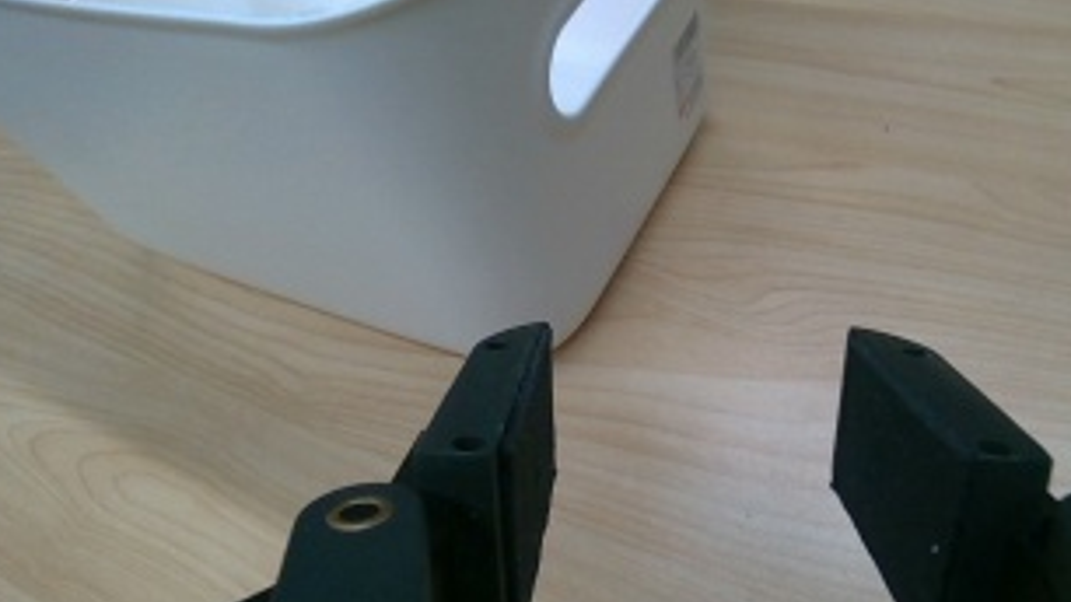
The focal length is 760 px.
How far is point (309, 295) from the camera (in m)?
0.285
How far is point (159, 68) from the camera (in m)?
0.186
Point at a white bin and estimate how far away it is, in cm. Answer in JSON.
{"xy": [376, 124], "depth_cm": 18.0}
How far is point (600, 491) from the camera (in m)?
0.250
